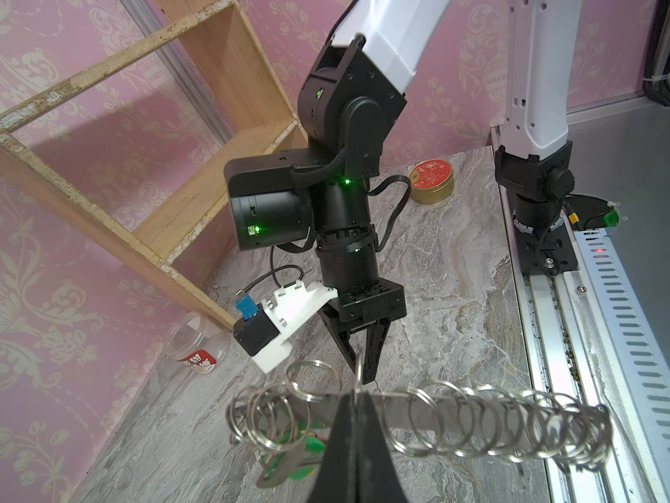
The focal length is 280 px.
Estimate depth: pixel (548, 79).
27.9 centimeters
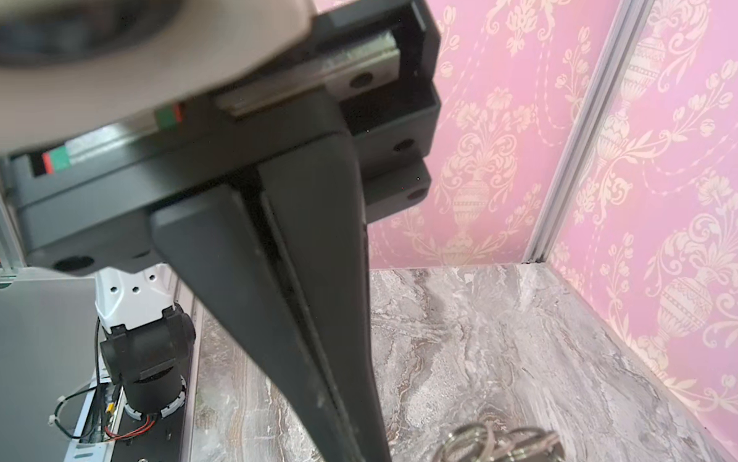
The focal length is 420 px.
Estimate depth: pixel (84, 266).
9.6 centimeters
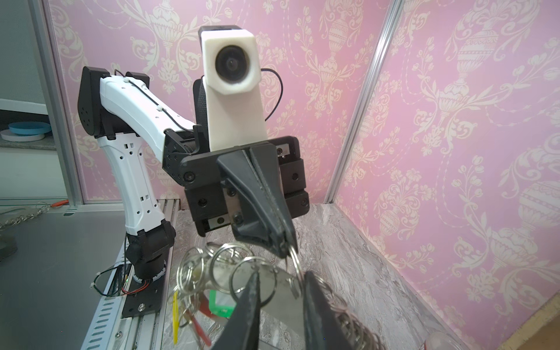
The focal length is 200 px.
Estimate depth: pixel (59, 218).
57.8 centimeters
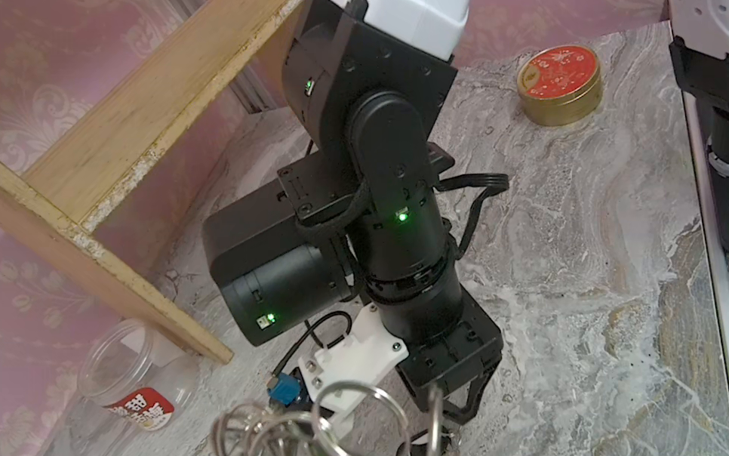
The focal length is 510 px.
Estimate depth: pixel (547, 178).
53.5 centimeters
